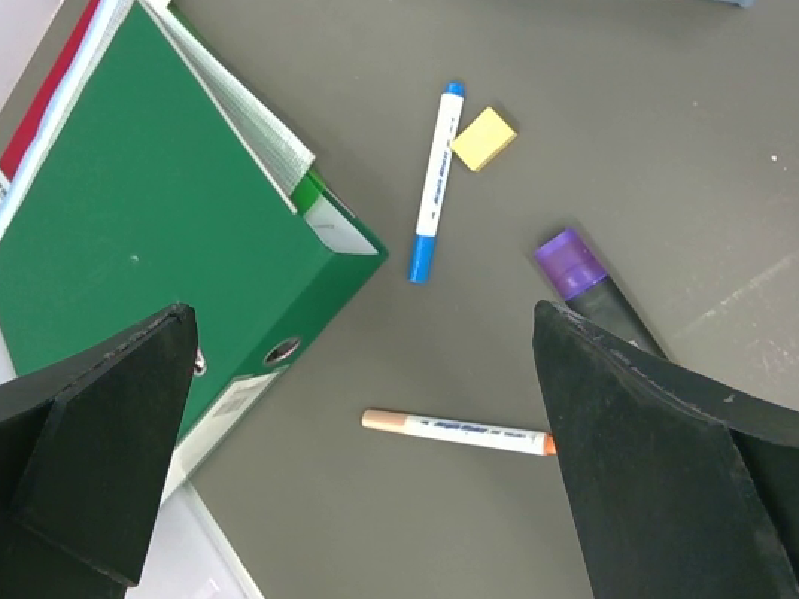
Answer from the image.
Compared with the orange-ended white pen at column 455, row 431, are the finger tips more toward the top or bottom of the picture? Top
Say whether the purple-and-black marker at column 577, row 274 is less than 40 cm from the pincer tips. Yes
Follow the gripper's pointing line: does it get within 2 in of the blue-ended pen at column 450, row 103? No
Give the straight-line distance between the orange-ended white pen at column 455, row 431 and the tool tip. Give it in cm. 23.7 cm
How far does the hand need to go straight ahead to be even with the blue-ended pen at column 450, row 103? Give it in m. 0.208 m
